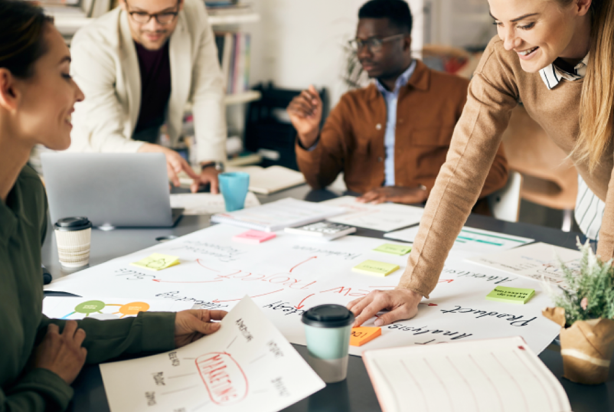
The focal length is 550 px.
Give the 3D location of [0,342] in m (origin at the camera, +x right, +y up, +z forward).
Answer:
(-0.35, -0.15, 0.62)

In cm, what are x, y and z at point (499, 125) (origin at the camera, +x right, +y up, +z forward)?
(38, 16, 108)

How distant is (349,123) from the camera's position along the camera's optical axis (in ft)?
7.09

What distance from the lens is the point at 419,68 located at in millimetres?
2107

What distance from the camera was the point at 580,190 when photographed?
5.31 ft

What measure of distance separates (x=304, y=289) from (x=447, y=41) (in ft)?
8.89

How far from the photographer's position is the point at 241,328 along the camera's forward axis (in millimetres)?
776

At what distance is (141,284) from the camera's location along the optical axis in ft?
3.40

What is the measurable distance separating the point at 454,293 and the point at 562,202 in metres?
1.99

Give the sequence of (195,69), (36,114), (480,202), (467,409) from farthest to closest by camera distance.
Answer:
1. (195,69)
2. (480,202)
3. (36,114)
4. (467,409)

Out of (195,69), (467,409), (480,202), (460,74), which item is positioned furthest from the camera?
(460,74)

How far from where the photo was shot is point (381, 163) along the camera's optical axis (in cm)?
213

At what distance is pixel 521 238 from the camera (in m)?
1.33

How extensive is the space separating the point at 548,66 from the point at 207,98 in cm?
153

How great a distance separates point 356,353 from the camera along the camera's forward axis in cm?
78

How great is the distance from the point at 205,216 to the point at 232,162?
1.90m

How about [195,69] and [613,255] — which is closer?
[613,255]

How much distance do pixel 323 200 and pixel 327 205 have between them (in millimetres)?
128

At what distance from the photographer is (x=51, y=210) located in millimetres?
1388

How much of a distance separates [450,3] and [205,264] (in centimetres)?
276

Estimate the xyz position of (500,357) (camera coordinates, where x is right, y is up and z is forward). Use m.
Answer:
(0.24, -0.19, 0.68)

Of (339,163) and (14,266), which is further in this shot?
(339,163)

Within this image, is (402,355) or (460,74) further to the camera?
(460,74)
